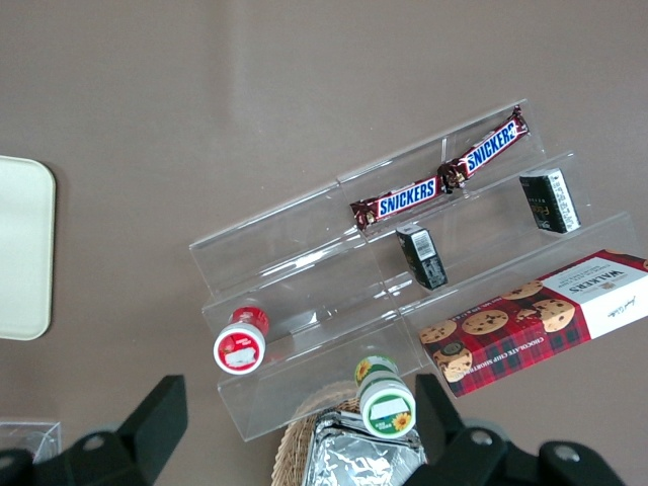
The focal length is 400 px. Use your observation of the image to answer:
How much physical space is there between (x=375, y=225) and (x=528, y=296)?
0.682ft

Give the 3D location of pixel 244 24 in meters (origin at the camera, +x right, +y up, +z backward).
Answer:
(-0.114, 0.288, -0.540)

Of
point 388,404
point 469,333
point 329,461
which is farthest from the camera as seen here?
point 329,461

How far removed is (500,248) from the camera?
0.60 meters

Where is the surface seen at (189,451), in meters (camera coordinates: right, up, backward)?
(-0.216, -0.325, -0.622)

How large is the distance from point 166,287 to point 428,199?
1.273 ft

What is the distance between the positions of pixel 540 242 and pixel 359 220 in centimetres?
27.4

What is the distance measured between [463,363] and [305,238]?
28.9 cm

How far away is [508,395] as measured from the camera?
0.63 m

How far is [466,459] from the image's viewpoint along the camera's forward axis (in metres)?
0.09

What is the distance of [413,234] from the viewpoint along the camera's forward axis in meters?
0.46

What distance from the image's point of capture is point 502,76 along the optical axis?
0.57 meters

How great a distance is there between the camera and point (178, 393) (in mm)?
135

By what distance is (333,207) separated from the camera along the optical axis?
0.58 m

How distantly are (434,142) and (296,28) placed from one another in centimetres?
24.6

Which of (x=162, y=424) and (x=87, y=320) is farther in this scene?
(x=87, y=320)

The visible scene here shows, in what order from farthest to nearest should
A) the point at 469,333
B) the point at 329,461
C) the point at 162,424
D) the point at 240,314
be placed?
the point at 329,461
the point at 240,314
the point at 469,333
the point at 162,424

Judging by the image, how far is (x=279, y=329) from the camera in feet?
1.97

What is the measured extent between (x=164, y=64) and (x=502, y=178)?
493 millimetres

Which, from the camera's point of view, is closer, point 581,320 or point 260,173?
point 581,320

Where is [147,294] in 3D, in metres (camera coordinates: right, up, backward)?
(-0.263, -0.078, -0.581)

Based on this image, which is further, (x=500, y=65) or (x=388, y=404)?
(x=500, y=65)

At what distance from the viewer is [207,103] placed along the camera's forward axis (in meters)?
0.55
